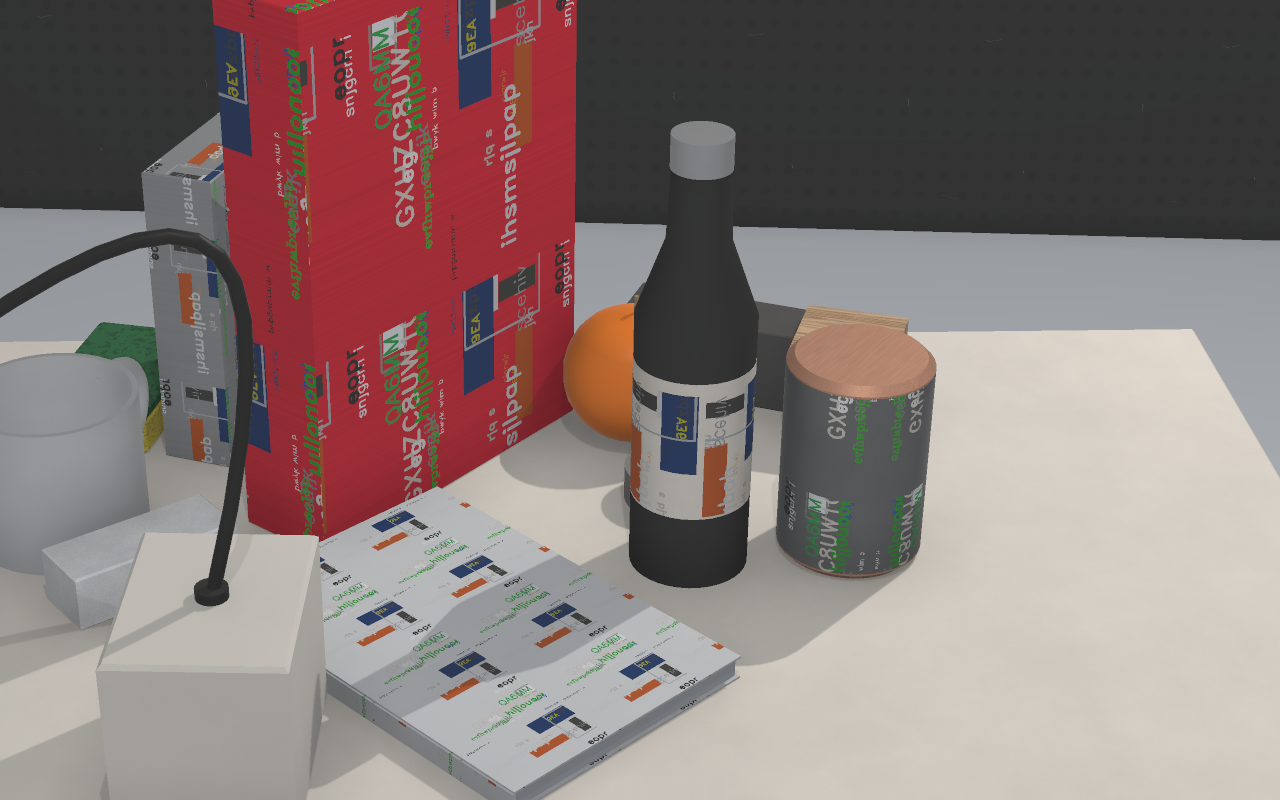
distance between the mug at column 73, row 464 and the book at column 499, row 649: 9.1 inches.
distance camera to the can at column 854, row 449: 45.0 inches.
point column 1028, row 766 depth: 41.4 inches.
